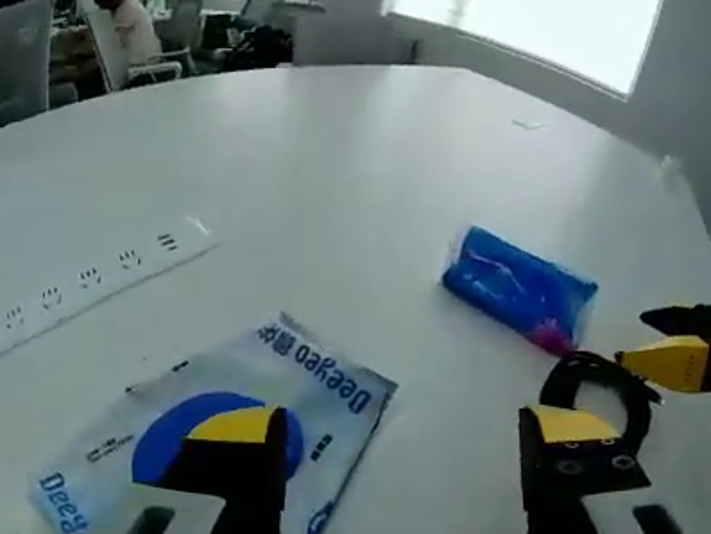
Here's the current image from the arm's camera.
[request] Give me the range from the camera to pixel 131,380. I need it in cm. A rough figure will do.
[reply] 22 cm.
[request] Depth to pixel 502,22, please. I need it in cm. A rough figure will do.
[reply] 174 cm.
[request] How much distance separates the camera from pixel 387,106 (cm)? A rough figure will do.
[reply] 66 cm.
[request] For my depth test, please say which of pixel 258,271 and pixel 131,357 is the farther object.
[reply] Pixel 258,271.
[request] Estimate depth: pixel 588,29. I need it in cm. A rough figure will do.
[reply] 140 cm.
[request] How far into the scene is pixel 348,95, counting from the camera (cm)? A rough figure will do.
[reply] 69 cm.
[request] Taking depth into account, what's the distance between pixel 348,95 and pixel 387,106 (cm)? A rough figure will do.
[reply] 9 cm.
